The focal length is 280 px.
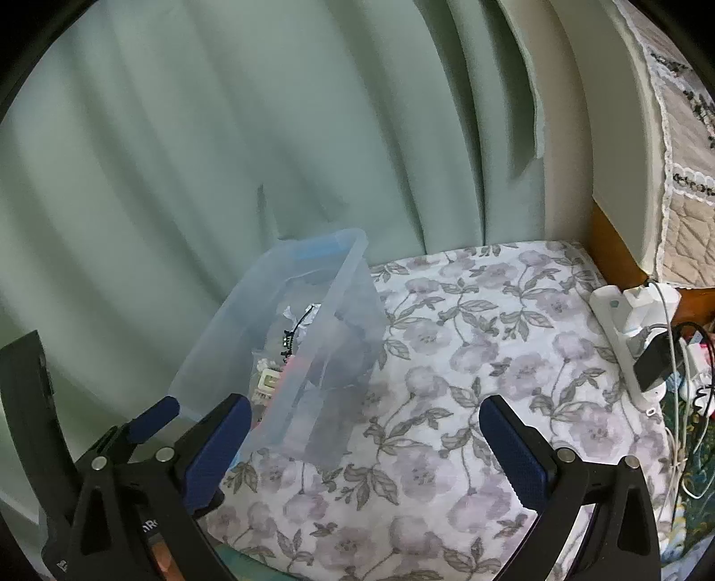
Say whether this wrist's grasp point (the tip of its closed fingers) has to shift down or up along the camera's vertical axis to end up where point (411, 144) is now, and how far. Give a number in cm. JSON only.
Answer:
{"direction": "up", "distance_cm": 28.4}

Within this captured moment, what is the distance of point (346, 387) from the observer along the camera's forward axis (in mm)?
332

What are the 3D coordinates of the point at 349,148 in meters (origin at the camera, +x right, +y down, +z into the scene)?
(-0.021, -0.266, 0.386)

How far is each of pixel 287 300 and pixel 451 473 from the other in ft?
1.25

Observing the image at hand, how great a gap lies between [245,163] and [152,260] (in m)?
0.25

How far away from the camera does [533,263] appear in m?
0.42

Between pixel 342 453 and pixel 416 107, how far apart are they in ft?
1.56

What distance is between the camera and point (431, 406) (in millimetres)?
330

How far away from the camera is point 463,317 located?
40.6 centimetres

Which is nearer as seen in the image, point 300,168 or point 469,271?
point 300,168

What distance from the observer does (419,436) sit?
0.31m

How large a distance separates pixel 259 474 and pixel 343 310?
281 mm

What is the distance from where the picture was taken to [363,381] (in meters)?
0.37

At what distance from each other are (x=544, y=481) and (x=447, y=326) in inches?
14.46

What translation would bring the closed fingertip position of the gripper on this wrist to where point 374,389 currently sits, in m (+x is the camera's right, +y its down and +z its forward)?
(0.016, 0.071, 0.254)

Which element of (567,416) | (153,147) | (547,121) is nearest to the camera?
(567,416)

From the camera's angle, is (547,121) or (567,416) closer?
(567,416)

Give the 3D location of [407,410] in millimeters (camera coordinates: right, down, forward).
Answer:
(58, 126, 339)

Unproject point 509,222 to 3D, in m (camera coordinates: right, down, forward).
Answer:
(0.268, -0.166, 0.430)

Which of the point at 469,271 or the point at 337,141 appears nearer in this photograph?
the point at 337,141

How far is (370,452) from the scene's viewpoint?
316 millimetres

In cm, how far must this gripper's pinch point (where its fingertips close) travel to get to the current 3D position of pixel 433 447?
21.8

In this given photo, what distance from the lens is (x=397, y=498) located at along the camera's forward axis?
0.857 feet

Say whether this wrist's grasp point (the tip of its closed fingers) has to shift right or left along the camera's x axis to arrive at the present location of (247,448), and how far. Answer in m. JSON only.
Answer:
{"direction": "left", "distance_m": 0.096}

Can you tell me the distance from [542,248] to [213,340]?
0.58 metres

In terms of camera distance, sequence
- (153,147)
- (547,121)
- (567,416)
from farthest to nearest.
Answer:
(153,147), (547,121), (567,416)

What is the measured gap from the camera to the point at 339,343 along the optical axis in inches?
12.25
